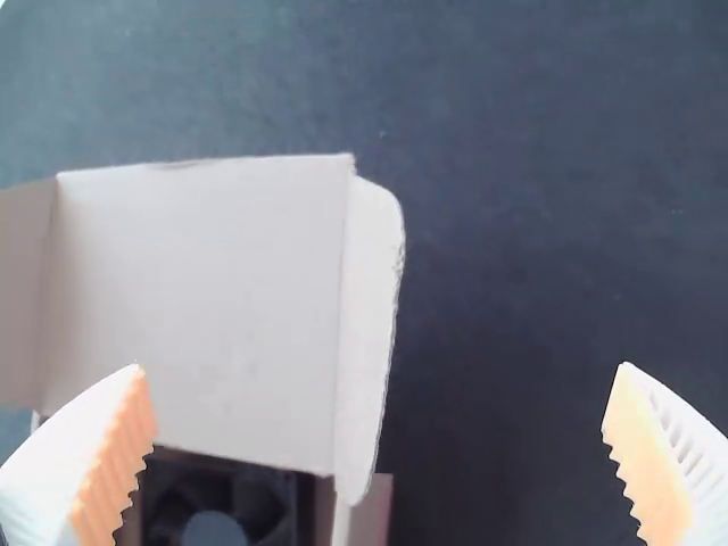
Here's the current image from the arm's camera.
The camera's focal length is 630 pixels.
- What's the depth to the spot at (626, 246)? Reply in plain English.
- The depth at the spot at (626, 246) is 33.3 cm.
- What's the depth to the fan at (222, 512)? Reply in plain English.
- The depth at the fan at (222, 512) is 30.7 cm.
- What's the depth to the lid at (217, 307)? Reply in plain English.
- The depth at the lid at (217, 307) is 25.8 cm.
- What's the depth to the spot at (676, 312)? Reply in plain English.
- The depth at the spot at (676, 312) is 31.4 cm.
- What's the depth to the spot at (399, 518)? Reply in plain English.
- The depth at the spot at (399, 518) is 31.2 cm.
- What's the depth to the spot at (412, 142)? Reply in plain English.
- The depth at the spot at (412, 142) is 38.5 cm.
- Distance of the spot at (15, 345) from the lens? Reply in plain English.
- The distance from the camera to the spot at (15, 345) is 26.3 cm.
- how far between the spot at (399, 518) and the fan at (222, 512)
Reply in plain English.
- The estimated distance from the fan at (222, 512) to the spot at (399, 518) is 9.5 cm.
